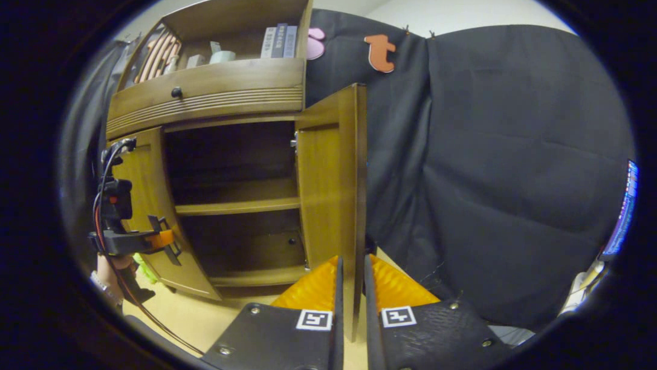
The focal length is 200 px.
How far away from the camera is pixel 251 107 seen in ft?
1.158

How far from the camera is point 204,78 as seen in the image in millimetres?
301

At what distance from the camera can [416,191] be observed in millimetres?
1041

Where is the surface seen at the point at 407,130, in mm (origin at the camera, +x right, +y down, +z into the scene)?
(408, -323, 915)

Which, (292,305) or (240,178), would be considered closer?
(292,305)

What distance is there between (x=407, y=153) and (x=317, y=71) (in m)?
0.686

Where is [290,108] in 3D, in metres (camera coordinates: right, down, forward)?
(-0.084, -0.182, 0.378)

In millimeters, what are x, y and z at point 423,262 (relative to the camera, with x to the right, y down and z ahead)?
(574, 555, 1010)

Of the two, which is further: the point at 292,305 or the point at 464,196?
the point at 464,196

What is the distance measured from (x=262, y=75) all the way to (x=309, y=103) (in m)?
0.514

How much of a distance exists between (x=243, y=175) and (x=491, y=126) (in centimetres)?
106.0

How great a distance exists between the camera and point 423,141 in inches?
37.32

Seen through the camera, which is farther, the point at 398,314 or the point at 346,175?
the point at 346,175

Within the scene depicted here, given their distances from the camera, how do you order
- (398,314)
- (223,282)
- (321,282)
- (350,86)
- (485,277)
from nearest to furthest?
(398,314), (321,282), (350,86), (223,282), (485,277)

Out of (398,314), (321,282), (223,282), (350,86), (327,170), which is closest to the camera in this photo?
(398,314)

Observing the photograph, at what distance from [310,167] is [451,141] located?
822 millimetres

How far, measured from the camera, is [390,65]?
834 mm

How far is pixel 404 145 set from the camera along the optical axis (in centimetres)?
94.9

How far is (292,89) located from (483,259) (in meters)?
1.044

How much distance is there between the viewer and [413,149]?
96.7cm

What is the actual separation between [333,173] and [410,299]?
0.153 metres

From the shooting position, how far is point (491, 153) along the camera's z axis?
600 millimetres

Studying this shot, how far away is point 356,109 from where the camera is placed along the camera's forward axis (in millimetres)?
136
